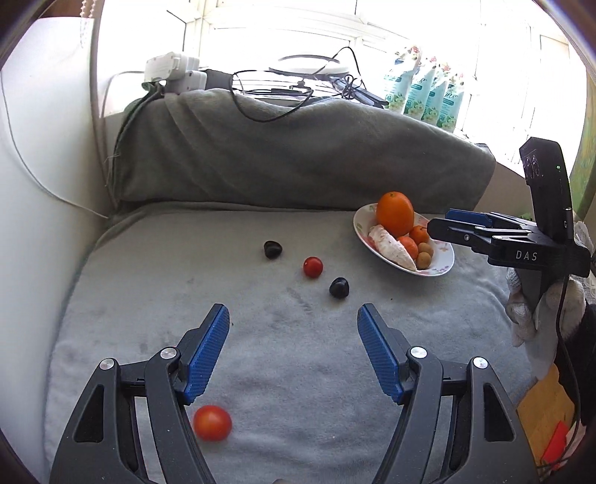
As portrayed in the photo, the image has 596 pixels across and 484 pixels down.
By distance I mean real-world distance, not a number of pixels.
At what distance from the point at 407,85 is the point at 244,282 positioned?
22.46 inches

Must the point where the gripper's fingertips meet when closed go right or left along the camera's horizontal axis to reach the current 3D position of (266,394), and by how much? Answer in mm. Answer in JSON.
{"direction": "left", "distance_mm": 24}

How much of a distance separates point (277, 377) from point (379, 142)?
0.355 meters

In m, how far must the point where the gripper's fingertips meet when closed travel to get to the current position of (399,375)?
0.076

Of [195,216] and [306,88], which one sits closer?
[195,216]

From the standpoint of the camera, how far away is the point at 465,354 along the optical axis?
0.661ft

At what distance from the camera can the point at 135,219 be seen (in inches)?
12.62

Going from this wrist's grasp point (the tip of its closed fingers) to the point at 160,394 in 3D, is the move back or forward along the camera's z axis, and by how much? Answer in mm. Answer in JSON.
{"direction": "back", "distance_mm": 80}

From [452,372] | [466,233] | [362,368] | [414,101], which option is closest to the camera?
[452,372]

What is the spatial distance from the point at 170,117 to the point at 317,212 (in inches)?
11.57

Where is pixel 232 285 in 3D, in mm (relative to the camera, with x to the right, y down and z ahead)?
(-72, 45, 261)

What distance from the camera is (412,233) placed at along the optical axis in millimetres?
346

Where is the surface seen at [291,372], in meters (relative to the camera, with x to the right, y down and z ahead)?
(-0.002, 0.116, 0.189)

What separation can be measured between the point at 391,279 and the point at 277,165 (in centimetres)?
23.4

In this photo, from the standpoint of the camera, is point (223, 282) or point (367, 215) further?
point (367, 215)

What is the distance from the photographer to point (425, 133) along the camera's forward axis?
328 millimetres

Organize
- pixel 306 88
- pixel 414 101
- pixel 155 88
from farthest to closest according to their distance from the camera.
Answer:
pixel 306 88, pixel 414 101, pixel 155 88

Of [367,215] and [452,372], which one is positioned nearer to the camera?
[452,372]

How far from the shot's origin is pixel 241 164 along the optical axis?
12.69 inches

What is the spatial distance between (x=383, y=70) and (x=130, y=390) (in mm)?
710

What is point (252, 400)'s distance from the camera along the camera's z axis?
0.541 feet

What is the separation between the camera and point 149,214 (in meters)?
0.339

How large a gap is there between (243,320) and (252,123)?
0.808ft

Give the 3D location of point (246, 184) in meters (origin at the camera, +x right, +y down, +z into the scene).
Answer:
(-0.076, -0.100, 0.350)

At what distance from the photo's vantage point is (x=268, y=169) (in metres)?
0.332

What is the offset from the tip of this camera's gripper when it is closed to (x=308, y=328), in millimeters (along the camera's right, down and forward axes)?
(16, 51, 100)

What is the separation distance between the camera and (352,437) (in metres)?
0.141
